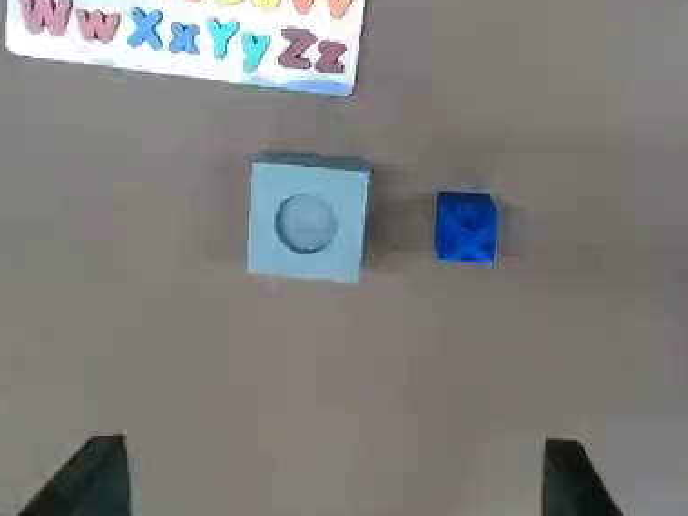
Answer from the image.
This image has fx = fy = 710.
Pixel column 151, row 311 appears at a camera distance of 66.5 centimetres.
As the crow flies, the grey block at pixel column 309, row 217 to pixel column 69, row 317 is 26.8 centimetres.
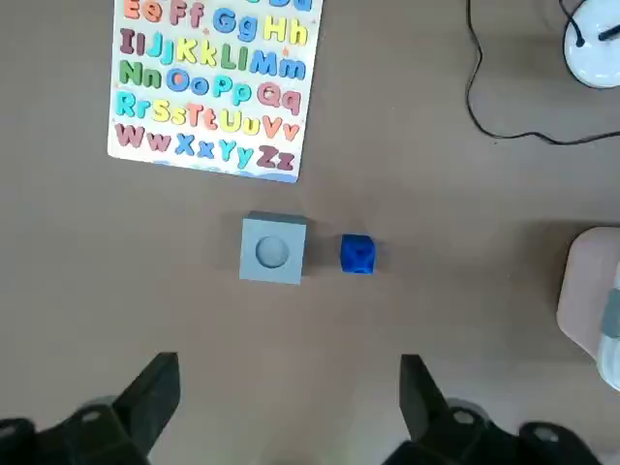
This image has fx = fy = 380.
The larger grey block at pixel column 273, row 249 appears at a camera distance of 55.1 centimetres.
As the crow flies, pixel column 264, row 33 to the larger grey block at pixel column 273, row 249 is 31.8 centimetres.
